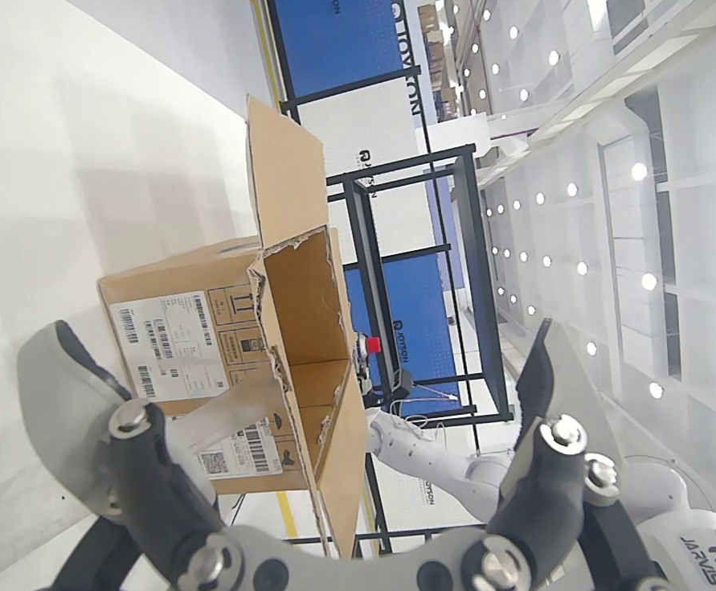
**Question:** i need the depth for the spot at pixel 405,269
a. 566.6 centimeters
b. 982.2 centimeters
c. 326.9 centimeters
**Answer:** c

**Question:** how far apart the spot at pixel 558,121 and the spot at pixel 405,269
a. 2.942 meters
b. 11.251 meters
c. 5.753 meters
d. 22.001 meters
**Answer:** a

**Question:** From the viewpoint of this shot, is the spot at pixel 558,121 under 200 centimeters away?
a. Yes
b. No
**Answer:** b

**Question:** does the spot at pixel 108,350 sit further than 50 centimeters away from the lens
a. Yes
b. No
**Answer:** b

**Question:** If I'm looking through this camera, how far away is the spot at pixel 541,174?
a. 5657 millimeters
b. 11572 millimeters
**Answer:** a

